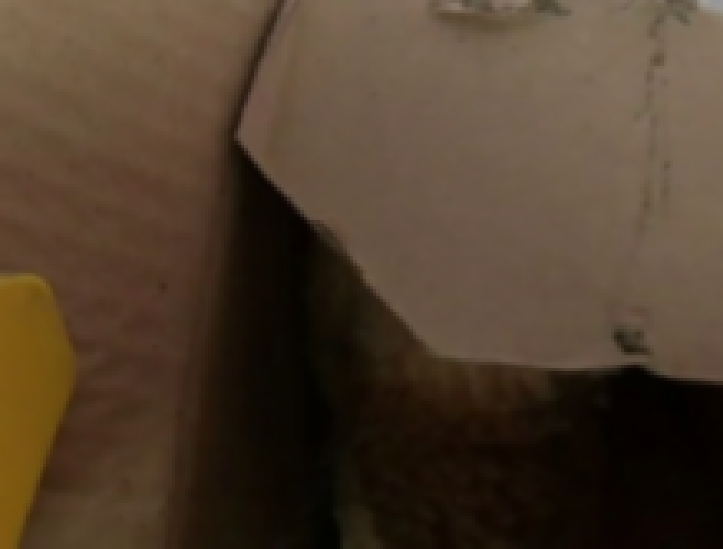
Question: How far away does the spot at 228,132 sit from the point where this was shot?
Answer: Approximately 11.8 centimeters

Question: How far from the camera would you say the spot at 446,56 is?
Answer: Approximately 11.3 centimeters

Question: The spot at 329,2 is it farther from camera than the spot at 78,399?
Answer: Yes

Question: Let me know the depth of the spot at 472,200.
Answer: Approximately 10.5 centimeters

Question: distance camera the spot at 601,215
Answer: Approximately 10.2 centimeters

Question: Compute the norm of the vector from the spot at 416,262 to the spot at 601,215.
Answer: Approximately 2.9 centimeters

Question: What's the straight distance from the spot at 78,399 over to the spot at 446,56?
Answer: Approximately 8.1 centimeters

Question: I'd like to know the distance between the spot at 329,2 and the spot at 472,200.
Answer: Approximately 4.7 centimeters

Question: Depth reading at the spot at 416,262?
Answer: Approximately 10.3 centimeters

